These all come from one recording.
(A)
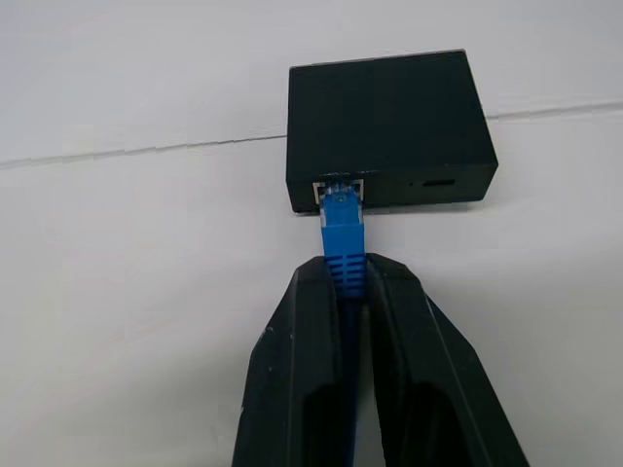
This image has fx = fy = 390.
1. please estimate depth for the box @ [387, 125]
10.3 cm
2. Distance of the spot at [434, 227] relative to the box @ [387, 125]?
3.3 cm
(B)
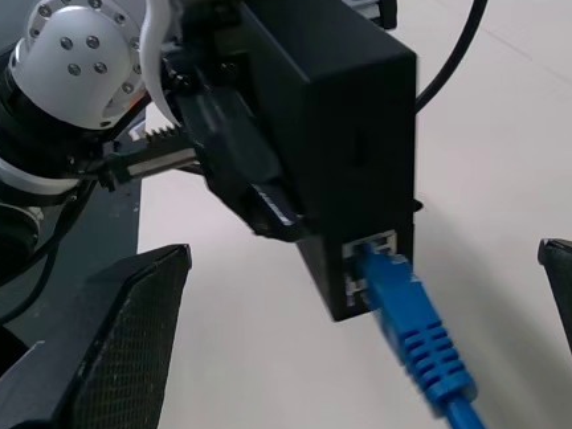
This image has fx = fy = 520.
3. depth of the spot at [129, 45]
22.3 cm
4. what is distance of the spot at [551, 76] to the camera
40.0 cm
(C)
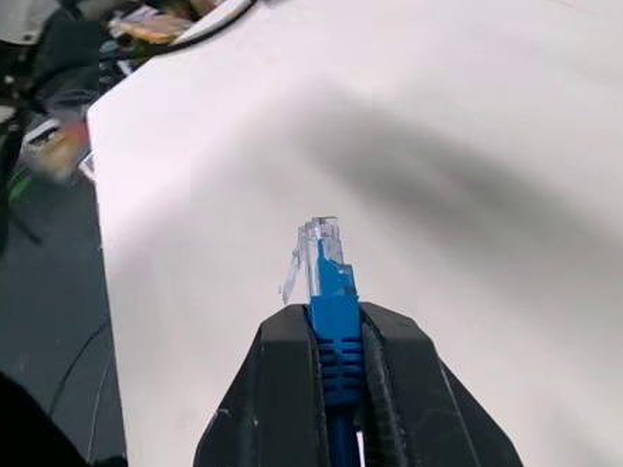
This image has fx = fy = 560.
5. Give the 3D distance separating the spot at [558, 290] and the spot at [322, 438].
22.3 cm
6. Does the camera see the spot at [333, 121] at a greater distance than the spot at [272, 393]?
yes
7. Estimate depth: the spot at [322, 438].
6.2 cm
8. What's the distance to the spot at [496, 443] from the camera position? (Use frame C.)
6.4 cm
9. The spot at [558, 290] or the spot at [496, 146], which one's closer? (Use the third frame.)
the spot at [558, 290]
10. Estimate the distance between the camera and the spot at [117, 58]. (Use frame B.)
22.3 cm
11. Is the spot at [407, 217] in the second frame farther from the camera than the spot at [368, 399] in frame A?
yes
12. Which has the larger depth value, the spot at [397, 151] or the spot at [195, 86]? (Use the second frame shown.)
the spot at [195, 86]
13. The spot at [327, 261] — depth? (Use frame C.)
9.7 cm
